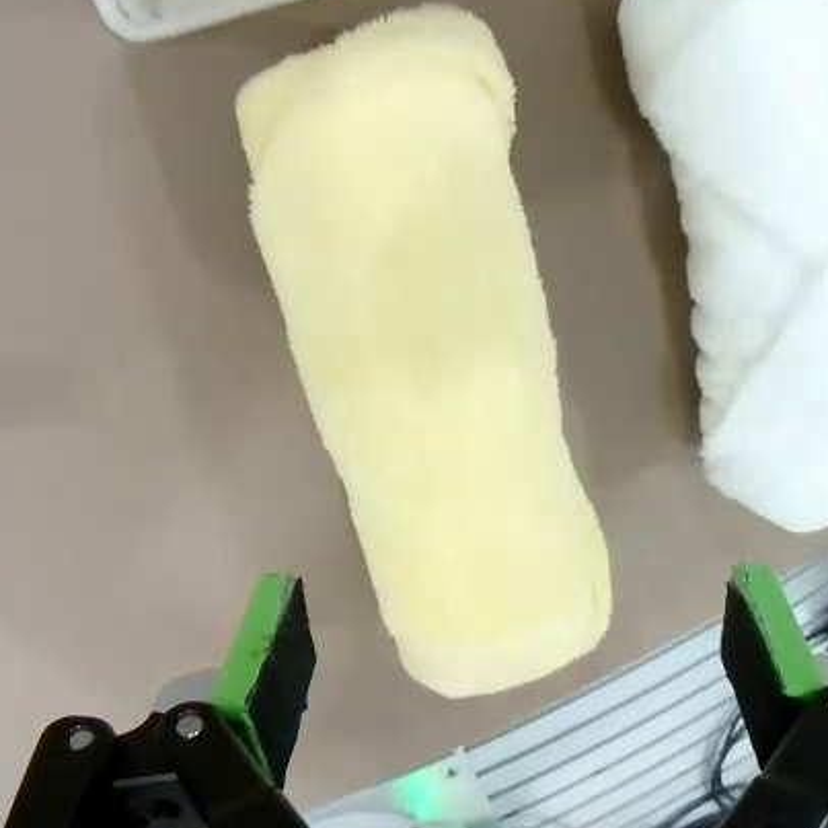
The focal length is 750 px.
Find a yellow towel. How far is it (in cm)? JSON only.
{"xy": [416, 325], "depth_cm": 19.5}
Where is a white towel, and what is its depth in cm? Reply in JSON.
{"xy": [775, 224], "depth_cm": 22.7}
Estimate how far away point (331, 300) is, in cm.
19.5
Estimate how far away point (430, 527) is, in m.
0.212
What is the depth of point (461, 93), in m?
0.187
